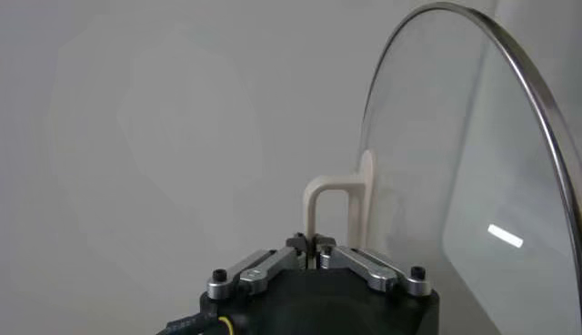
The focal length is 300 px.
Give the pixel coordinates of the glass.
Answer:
[473, 183]

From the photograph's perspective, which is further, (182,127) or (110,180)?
(110,180)

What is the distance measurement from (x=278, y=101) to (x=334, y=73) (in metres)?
0.11

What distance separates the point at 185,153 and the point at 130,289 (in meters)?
0.38

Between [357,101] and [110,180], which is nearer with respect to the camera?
[357,101]

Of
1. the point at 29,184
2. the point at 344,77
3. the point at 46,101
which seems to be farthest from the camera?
the point at 29,184

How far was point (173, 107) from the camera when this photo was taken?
56.5 centimetres

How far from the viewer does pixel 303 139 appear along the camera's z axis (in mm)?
570

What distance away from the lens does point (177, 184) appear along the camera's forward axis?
0.62m

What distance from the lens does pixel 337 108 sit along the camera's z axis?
0.55 meters

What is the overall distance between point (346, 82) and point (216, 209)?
366mm

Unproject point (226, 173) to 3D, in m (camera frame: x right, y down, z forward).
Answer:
(-0.135, 0.006, 0.604)

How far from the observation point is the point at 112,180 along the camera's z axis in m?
0.62

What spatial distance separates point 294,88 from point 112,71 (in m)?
0.34

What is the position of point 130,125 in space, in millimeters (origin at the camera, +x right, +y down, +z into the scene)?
(-319, -88, 580)

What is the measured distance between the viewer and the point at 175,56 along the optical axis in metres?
0.53

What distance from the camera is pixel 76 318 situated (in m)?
0.75

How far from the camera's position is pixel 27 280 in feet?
2.34
